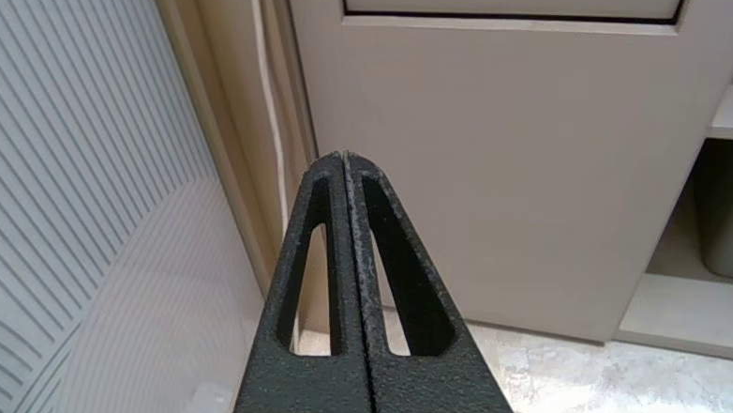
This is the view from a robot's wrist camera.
Query: Estimate depth: the spot at x=628, y=379. (in mm)
Result: 963 millimetres
Query: whether the spot at x=134, y=216 is farther from the viewer than the spot at x=4, y=323
Result: Yes
Query: For my depth test, please say which of the spot at x=475, y=39 and the spot at x=225, y=275 is the farther object.
Result: The spot at x=225, y=275
Query: Quick one: the spot at x=360, y=111 or the spot at x=31, y=250, which is farther out from the camera?
Result: The spot at x=360, y=111
